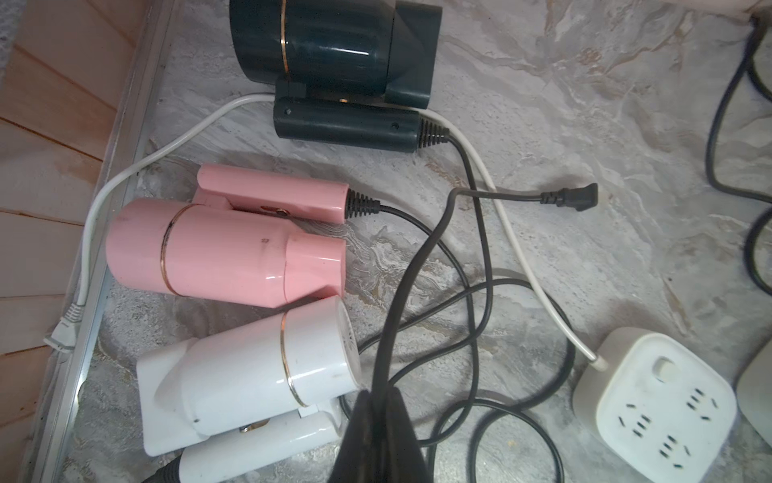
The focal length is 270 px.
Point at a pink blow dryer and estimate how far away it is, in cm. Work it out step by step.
Position in the image: (205, 248)
Endpoints: (116, 218), (345, 250)
Apparent size = sqrt((345 - 116)^2 + (250 - 218)^2) = 231 px
True size ≈ 15.3 cm
Depth = focal length * true size / apparent size = 270 * 15.3 / 231 = 17.9 cm
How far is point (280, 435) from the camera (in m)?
0.201
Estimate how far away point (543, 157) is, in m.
0.254
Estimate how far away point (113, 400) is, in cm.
23.3
